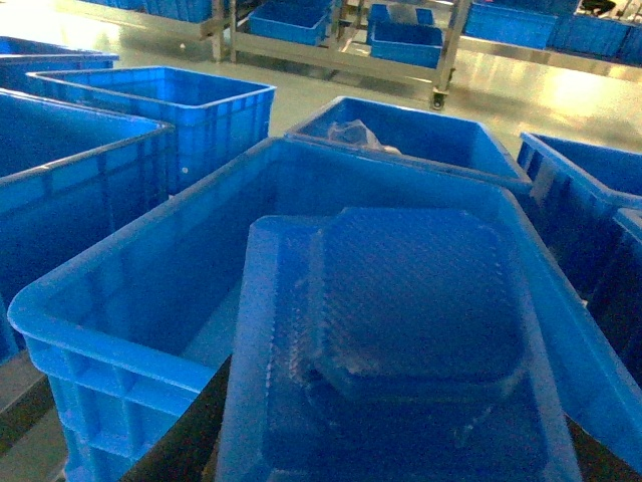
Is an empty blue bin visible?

yes

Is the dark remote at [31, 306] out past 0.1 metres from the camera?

can't see any dark remote

